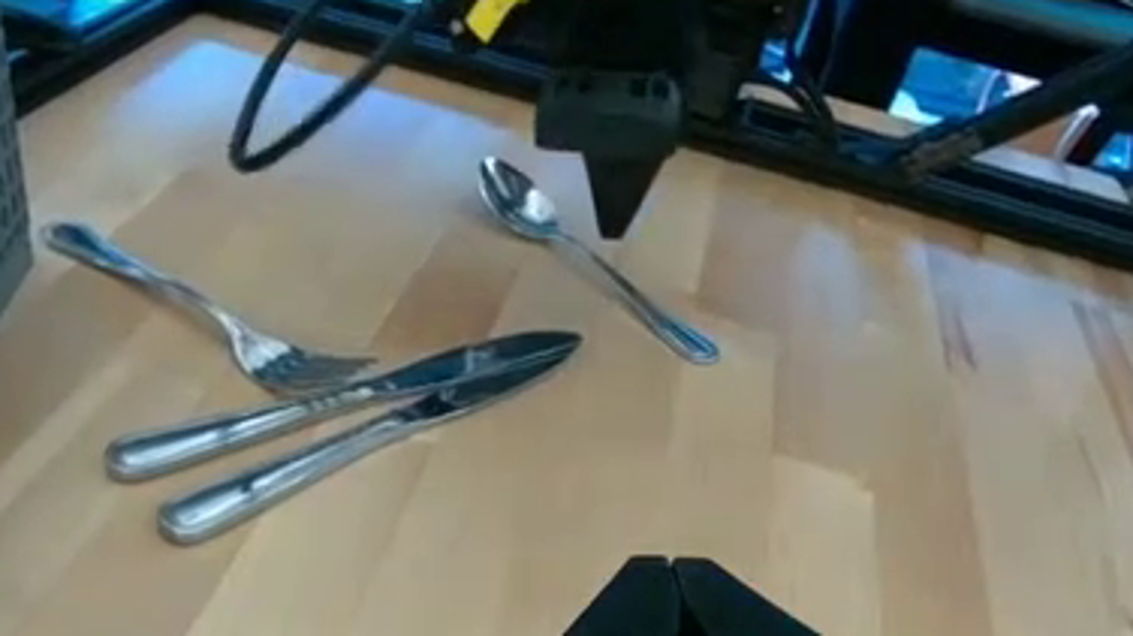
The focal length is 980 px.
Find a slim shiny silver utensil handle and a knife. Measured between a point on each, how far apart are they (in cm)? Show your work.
Slim shiny silver utensil handle: at (236, 498), depth ≈ 35.3 cm
Knife: at (152, 453), depth ≈ 36.0 cm
Gap across the image ≈ 3.8 cm
Depth gap = 36.0 − 35.3 = 0.7 cm
Total distance = √(gap across the image² + depth gap²) = √(3.8² + 0.7²) = 3.9 cm
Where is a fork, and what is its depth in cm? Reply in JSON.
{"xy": [290, 369], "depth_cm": 41.5}
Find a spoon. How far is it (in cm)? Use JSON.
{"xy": [519, 203], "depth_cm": 54.8}
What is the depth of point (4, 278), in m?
0.409
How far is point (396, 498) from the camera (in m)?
0.375
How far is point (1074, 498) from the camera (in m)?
0.459
